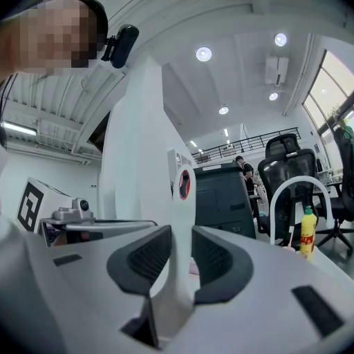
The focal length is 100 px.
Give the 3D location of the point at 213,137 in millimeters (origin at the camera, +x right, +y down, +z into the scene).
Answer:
(2260, -2473, 6126)

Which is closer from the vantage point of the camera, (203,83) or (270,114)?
(203,83)

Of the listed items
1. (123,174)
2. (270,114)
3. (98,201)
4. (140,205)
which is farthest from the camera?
(270,114)

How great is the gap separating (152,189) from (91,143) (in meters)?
2.903

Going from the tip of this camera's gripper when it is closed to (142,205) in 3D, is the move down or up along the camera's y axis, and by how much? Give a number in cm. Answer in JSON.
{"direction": "down", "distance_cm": 6.4}

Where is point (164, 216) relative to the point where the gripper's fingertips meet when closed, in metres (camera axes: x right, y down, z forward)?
(-0.069, 0.151, 0.411)

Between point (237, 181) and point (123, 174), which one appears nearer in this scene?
point (123, 174)

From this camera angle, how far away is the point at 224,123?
214.78 inches

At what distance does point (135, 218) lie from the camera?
1.361ft

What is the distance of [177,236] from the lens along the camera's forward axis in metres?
0.101

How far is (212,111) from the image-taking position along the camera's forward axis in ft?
15.444

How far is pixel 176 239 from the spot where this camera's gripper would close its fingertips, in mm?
15

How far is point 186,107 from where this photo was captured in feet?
15.139

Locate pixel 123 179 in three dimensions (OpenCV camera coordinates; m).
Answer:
(-0.263, 0.012, 0.491)

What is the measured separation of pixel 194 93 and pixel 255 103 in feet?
10.811

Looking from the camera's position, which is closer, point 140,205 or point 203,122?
point 140,205

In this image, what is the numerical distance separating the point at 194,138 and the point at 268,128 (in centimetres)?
451.2

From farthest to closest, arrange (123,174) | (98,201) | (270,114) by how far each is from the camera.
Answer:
(270,114)
(98,201)
(123,174)

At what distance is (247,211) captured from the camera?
2.077ft

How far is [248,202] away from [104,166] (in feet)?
5.072

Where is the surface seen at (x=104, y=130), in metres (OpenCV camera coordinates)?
(-1.630, -1.017, 2.011)

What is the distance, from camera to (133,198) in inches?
17.13

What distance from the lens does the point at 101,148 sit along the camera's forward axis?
2503 mm

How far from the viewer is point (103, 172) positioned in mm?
1155

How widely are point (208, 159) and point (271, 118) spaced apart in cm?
460.7

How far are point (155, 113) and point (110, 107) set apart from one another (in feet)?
4.642

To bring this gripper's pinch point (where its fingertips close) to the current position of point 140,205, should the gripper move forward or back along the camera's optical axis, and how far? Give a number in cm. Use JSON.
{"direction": "forward", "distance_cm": 30.7}
